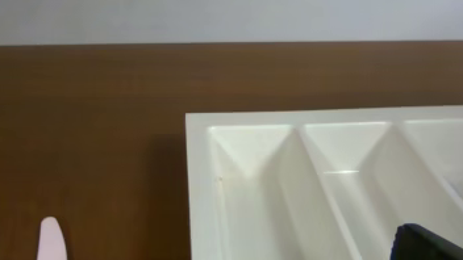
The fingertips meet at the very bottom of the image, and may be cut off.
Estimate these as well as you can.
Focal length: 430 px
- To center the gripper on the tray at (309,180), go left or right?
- right
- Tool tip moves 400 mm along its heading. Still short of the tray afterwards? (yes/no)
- no
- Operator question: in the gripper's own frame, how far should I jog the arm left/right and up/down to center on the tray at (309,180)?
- right by 86 mm, then down by 121 mm
